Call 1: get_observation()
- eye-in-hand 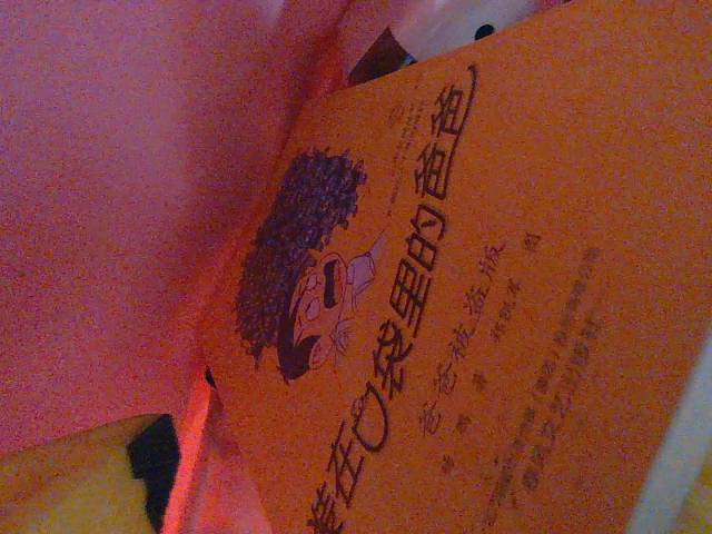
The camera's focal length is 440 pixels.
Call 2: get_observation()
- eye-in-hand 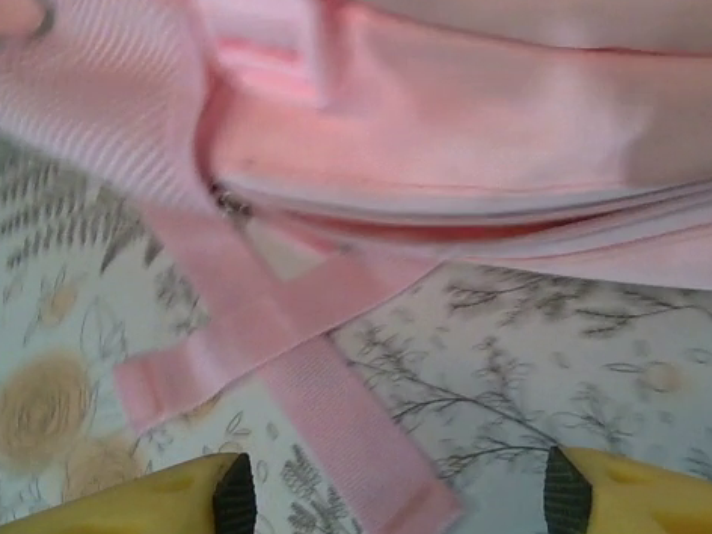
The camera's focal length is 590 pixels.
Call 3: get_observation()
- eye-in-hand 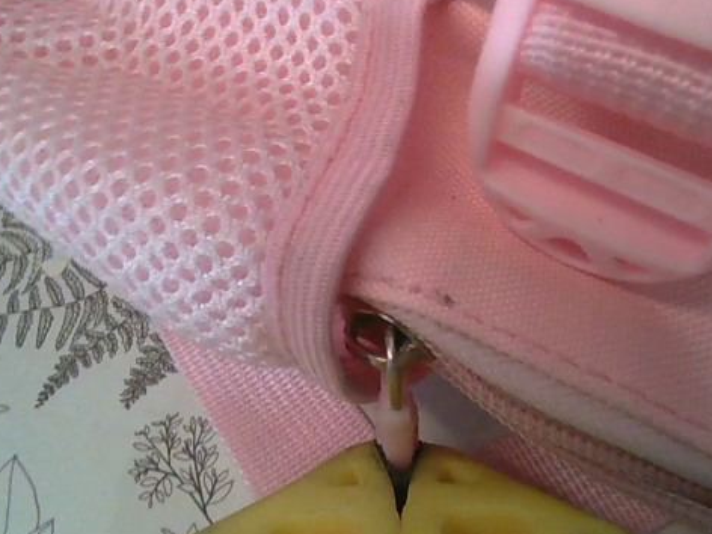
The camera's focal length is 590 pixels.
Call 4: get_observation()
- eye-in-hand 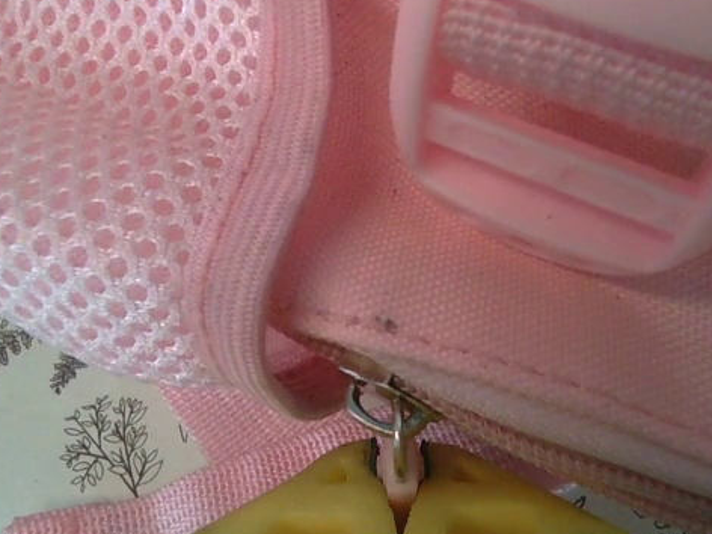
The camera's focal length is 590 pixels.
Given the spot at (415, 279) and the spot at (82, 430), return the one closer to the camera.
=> the spot at (415, 279)
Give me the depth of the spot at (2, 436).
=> 12.3 cm
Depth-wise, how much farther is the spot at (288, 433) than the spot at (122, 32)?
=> 3.8 cm
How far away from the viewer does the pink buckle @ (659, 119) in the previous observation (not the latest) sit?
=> 5.4 cm
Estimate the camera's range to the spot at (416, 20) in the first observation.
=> 13.6 cm
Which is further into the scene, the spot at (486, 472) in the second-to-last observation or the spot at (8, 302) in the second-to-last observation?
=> the spot at (8, 302) in the second-to-last observation
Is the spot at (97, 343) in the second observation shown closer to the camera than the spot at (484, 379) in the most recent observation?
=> nope
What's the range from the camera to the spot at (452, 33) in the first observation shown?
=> 13.1 cm
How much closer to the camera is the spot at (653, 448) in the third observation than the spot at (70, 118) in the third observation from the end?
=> 10.9 cm
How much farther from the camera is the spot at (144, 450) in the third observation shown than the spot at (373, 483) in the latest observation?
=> 4.0 cm
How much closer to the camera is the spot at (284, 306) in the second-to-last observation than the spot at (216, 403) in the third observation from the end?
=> 12.4 cm
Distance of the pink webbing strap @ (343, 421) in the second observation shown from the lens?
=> 18.2 cm
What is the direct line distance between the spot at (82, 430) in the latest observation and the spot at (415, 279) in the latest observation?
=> 9.1 cm
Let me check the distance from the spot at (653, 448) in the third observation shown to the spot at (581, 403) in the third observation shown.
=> 1.1 cm
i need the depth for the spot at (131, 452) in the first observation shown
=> 7.9 cm
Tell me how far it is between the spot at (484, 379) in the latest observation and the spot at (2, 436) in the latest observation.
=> 10.8 cm
